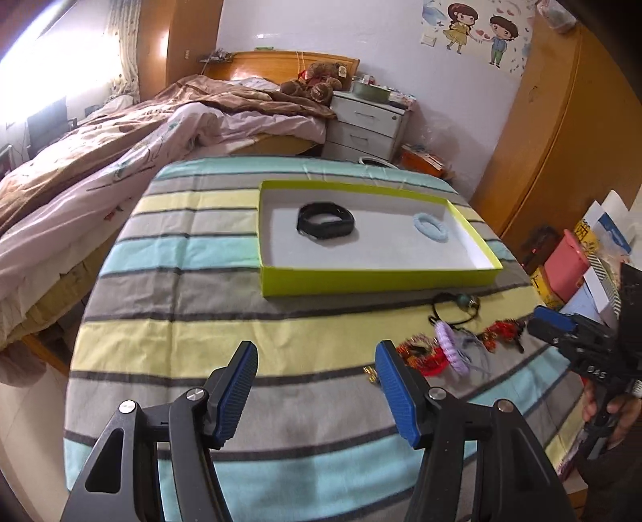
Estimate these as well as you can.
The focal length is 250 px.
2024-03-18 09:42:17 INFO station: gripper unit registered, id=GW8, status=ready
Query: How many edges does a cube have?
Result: A cube has twelve edges.
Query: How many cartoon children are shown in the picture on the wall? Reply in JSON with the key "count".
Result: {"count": 2}
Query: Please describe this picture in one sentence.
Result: In a bedroom, grippers with blue pads face a surface covered in striped cloth, which holds a shallow tray and some small bands and trinkets, with an unmade bed and wooden furniture behind.
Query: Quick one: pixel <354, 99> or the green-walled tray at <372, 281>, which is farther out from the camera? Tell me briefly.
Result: Farther: pixel <354, 99>
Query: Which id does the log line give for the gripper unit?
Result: The gripper unit's id is GW8.
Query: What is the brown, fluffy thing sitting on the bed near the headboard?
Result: It is a teddy bear.
